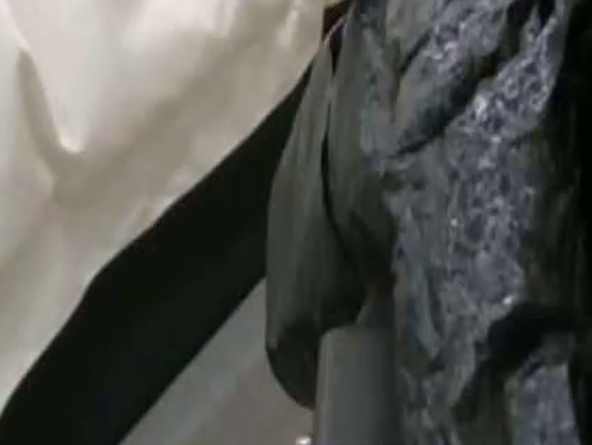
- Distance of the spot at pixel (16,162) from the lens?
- 287 mm
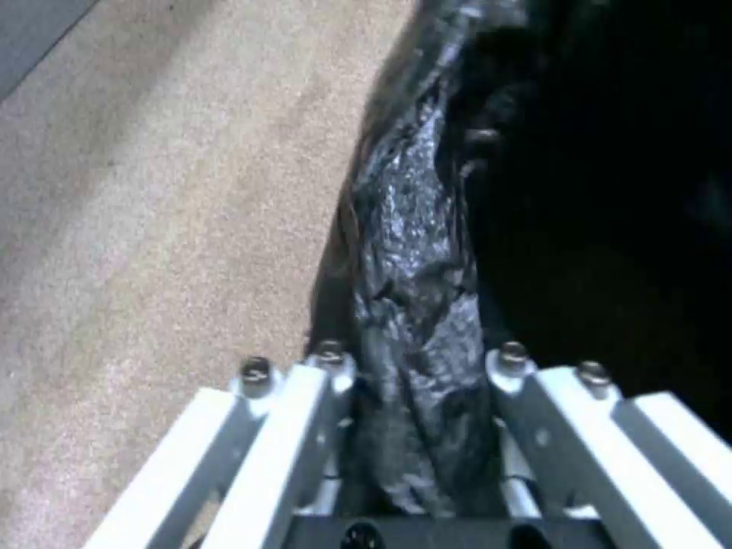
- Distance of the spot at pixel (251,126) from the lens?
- 403 mm
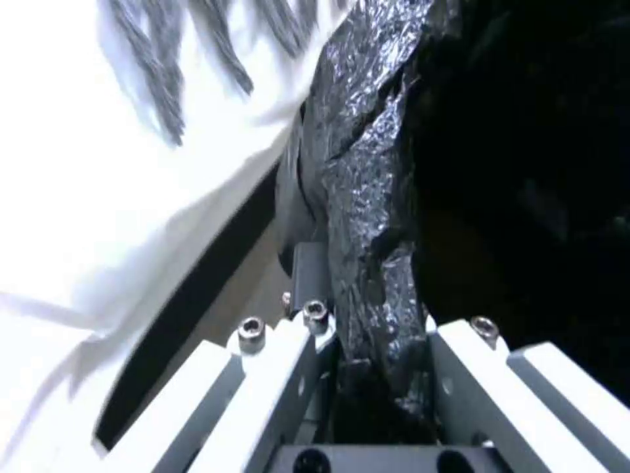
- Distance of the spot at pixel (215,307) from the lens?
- 390 mm
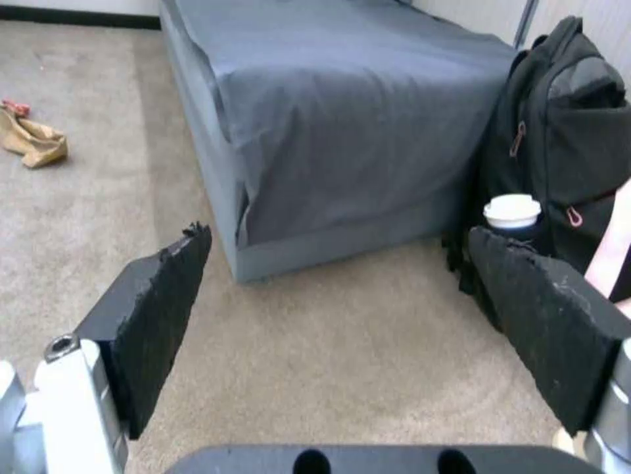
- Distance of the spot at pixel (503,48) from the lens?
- 761 mm
